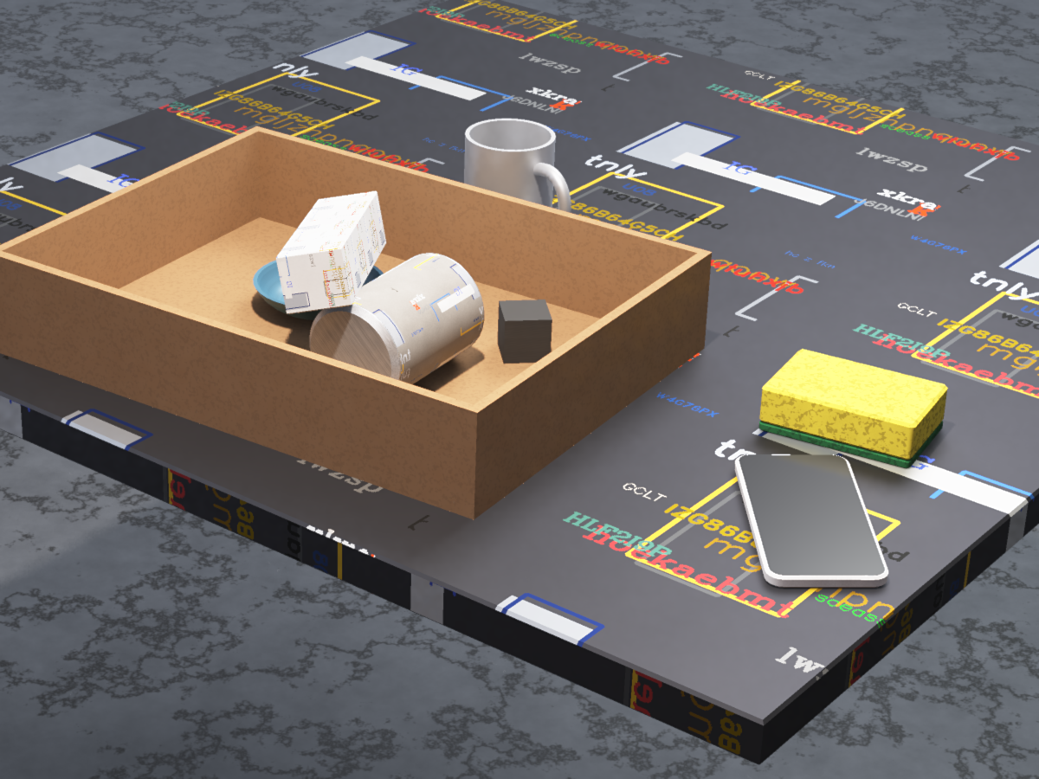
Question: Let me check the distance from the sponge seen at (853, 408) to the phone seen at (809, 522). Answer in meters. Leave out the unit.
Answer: 0.12

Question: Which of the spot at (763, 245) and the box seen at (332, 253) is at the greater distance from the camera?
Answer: spot at (763, 245)

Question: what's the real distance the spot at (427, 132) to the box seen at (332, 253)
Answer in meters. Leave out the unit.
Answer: 0.53

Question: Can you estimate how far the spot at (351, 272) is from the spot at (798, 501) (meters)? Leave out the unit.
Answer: 0.33

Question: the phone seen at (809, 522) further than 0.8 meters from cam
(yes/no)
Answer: Yes

